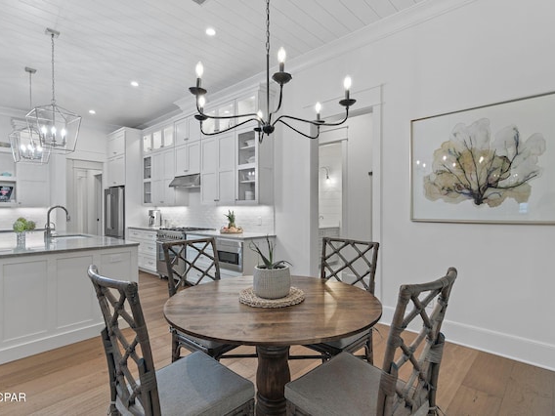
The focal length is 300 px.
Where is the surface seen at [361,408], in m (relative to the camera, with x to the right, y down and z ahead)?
(0.32, 0.76, 1.16)

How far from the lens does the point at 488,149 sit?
8.50ft

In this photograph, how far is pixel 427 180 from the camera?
2.92 m

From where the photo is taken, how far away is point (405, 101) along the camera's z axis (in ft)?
10.0

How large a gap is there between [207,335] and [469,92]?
9.54 ft

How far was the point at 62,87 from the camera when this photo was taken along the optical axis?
14.9 ft

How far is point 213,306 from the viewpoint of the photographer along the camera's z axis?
59.2 inches

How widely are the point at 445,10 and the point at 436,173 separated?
1472 millimetres

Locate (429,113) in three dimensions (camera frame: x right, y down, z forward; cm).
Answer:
(144, -89, 291)

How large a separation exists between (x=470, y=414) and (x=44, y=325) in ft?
10.8

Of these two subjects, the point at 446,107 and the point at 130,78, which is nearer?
the point at 446,107

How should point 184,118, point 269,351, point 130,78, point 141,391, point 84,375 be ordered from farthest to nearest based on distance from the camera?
point 184,118
point 130,78
point 84,375
point 269,351
point 141,391

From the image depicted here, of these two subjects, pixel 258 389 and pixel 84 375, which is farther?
pixel 84 375

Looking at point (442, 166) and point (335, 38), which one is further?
point (335, 38)

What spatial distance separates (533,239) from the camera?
2.42 metres

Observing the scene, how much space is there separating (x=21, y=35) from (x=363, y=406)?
4.48 meters

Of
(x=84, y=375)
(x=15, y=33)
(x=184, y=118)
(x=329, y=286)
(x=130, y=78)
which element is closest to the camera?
(x=329, y=286)

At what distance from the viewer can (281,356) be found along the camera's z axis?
1574mm

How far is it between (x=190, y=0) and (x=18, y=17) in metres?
1.72

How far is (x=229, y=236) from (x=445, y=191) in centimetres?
260

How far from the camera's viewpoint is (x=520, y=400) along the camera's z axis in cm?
197

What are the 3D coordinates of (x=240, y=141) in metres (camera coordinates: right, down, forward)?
(-0.54, -0.98, 4.41)

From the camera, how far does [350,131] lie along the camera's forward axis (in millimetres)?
4677
